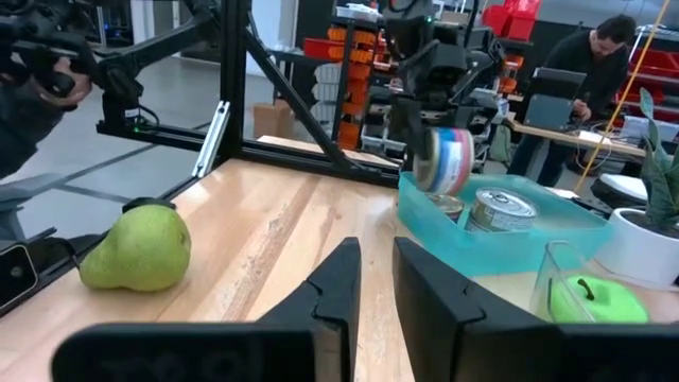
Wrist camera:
Q: Should the TCP slide left or right to align with the pear? Reply in plain English.
A: For the pear, it's left.
Q: Should the TCP slide left or right to align with the green apple at [592, 295]? Reply in plain English.
A: For the green apple at [592, 295], it's right.
Q: How far ahead of the fingertips, in the direction they point, is the green apple at [592, 295]? Reply in plain English.
A: Close to 0.136 meters.
